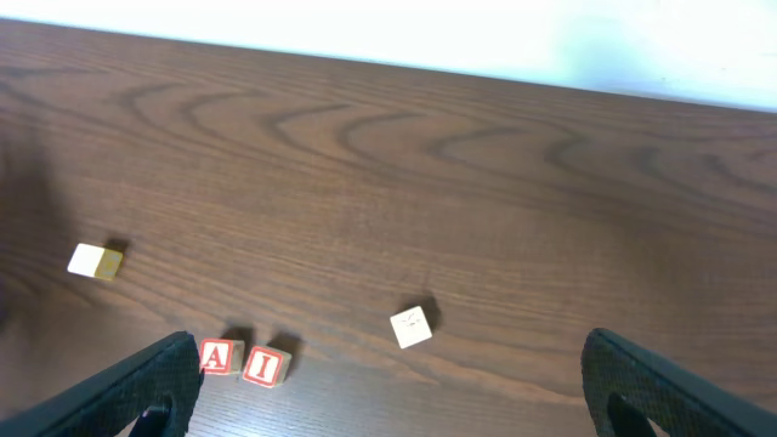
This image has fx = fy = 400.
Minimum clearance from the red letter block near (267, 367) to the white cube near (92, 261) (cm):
19
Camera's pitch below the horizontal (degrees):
72
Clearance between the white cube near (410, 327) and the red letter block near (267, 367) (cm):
10
